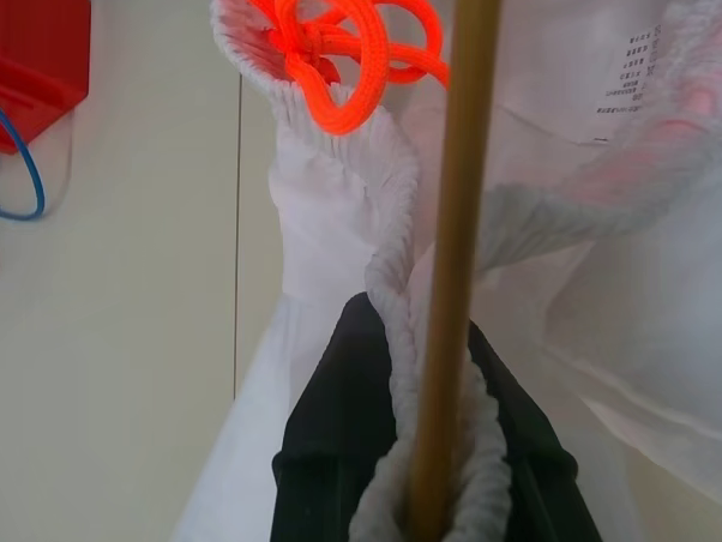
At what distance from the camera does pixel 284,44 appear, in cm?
approximately 10.3 cm

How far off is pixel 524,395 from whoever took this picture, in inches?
approximately 2.8 in

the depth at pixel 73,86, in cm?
approximately 39.8 cm

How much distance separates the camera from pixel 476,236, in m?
approximately 0.073 m

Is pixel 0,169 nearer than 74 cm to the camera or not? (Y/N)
Y

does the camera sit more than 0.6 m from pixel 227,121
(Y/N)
N

